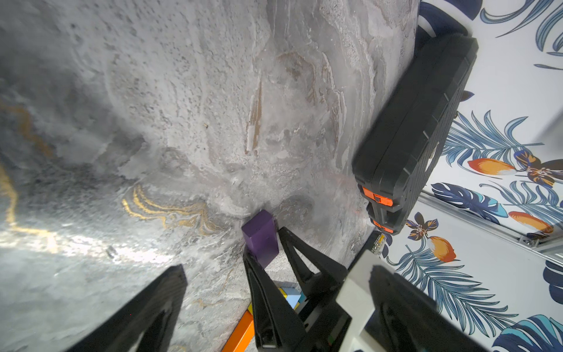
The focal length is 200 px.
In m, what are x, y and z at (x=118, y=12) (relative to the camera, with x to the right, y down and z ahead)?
(-0.065, -0.060, 0.081)

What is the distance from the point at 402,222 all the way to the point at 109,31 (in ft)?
1.84

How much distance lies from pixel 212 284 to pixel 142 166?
130mm

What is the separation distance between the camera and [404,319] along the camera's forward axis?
0.07 meters

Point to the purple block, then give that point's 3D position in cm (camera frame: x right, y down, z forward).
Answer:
(260, 236), at (-1.6, 6.1, 18.5)

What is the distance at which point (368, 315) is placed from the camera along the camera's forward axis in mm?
129

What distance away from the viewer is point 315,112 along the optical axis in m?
0.20

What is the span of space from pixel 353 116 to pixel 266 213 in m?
0.17

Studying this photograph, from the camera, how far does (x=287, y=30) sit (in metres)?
0.14

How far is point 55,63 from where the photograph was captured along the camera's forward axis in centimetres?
7.4

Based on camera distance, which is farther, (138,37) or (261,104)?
(261,104)

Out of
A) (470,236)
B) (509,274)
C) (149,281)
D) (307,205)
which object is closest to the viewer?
(149,281)

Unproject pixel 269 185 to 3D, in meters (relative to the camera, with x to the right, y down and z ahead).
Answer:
(-0.008, 0.017, 0.191)

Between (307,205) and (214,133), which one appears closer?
(214,133)

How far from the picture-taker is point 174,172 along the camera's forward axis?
0.12m

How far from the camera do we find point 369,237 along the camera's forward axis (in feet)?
2.21

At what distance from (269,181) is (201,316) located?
140 mm

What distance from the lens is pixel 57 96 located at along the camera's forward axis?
0.08 m
